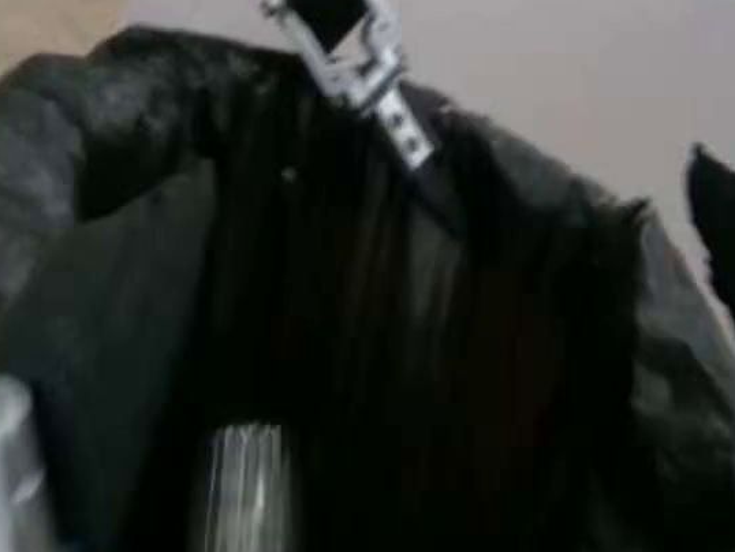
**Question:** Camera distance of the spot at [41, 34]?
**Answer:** ~84.9 centimeters

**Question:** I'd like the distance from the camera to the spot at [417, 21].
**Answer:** ~76.0 centimeters

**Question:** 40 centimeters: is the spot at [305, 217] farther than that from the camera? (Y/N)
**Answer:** N

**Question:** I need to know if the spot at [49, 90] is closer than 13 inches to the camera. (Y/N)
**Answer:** Y

